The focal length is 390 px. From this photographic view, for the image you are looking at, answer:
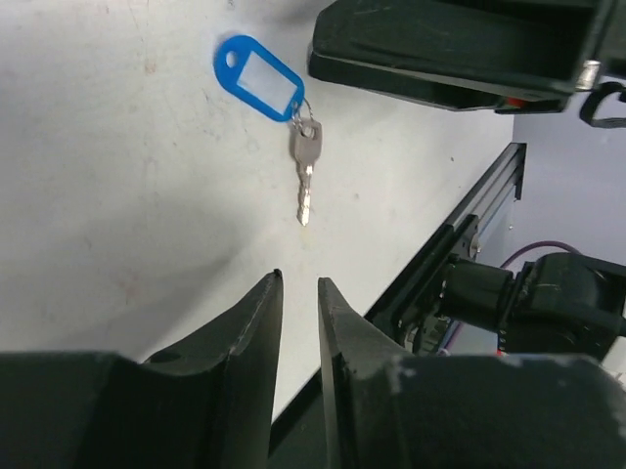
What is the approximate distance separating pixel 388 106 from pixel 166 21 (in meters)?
0.16

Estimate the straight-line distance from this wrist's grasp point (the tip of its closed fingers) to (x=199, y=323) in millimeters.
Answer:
49

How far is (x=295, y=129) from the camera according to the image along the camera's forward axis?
18.5 cm

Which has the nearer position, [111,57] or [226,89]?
[111,57]

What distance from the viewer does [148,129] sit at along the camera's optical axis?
0.13 meters

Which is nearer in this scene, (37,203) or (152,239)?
(37,203)

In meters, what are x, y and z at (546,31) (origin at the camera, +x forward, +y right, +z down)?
(0.119, 0.074, -0.065)

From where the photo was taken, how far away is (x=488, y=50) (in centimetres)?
12.1

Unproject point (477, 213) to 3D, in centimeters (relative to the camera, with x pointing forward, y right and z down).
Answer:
(44.7, 19.5, -3.0)

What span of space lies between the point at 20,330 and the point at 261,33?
138 millimetres

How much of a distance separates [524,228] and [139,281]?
2.089 feet

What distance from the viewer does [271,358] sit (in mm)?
110

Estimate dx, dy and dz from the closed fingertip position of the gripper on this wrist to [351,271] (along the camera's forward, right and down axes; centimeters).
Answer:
(10.6, 3.2, 0.4)

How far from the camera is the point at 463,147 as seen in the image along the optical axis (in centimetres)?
37.4

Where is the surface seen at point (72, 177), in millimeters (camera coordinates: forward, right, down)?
(115, -72, -19)

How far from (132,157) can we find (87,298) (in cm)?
4.9

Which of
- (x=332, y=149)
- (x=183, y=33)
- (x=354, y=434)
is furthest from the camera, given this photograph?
(x=332, y=149)

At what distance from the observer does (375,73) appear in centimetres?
18.6

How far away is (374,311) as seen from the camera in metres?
0.30

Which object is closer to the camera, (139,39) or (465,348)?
(139,39)

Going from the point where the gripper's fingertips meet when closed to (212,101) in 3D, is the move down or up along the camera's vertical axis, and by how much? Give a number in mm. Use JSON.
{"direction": "up", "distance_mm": 70}

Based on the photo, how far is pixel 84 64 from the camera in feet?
0.36

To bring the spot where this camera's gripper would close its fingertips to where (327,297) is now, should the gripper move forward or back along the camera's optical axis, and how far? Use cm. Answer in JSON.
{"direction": "back", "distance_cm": 3.4}

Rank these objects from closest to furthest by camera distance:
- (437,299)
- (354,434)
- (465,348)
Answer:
(354,434)
(437,299)
(465,348)

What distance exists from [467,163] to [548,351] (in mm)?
190

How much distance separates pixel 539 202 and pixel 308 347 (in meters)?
0.52

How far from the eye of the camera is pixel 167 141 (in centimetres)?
13.6
